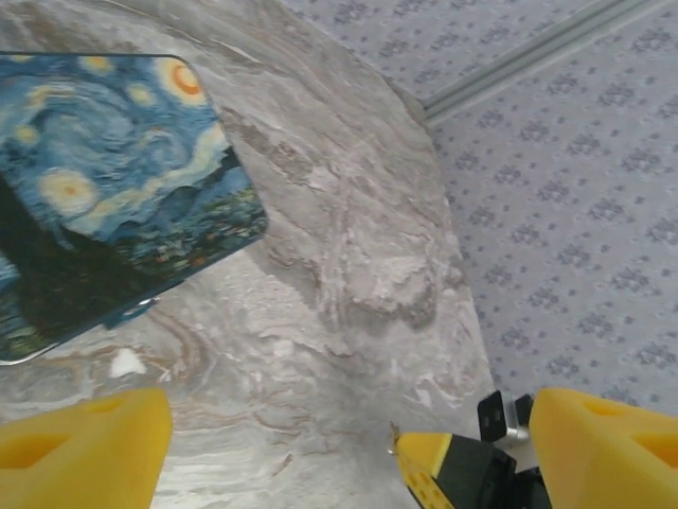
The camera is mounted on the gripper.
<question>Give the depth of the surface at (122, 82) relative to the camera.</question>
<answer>approximately 22.8 cm</answer>
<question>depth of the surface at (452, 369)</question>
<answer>approximately 59.1 cm</answer>
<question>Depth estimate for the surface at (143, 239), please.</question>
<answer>approximately 21.3 cm</answer>
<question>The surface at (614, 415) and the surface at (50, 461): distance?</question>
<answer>approximately 9.4 cm</answer>
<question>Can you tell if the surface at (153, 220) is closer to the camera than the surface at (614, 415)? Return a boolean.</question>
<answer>false</answer>
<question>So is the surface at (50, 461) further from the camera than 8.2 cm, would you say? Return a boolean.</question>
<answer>false</answer>
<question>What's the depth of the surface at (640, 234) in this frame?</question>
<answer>approximately 63.4 cm</answer>
